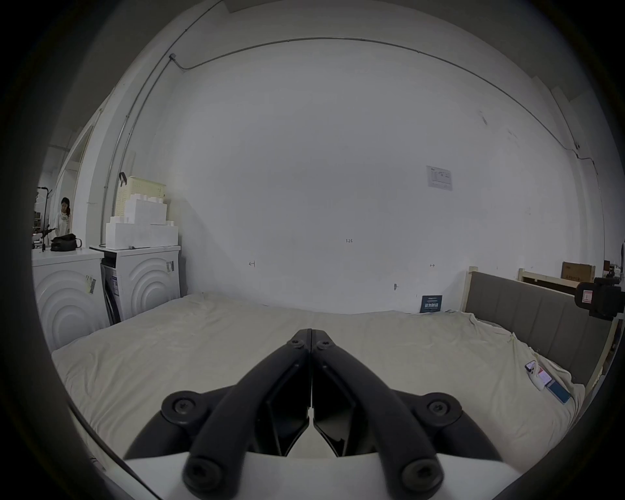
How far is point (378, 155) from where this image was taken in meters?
1.106

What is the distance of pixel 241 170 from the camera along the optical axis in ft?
3.948

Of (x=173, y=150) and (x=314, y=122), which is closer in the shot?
(x=314, y=122)

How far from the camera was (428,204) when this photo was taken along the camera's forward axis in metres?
1.090

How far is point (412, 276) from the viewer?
1.125 metres

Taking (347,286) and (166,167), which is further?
(166,167)

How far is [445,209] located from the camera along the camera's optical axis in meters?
1.076

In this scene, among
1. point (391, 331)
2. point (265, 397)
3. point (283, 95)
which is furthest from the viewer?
point (283, 95)

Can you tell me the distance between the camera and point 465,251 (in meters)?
1.071

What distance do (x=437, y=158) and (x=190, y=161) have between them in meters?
1.988

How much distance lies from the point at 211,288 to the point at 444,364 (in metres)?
1.511

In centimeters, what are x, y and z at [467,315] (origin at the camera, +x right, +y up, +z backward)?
(100.2, -42.1, -86.8)

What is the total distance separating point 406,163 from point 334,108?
2.189 feet

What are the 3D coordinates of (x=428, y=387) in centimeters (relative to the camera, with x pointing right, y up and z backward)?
(37.3, -44.2, -40.8)

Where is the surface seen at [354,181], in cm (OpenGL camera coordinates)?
(27.0, 45.5, -113.3)

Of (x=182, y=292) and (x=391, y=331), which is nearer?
(x=391, y=331)

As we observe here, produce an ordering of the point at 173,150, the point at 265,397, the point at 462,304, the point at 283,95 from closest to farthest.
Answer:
the point at 265,397 → the point at 462,304 → the point at 283,95 → the point at 173,150

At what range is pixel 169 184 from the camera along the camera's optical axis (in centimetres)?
128.6

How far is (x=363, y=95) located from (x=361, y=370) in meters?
1.674

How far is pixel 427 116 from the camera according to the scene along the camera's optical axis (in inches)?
40.68

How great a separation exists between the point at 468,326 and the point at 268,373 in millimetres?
1186

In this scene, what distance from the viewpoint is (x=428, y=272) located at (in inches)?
43.78

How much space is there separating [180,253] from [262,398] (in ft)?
5.449
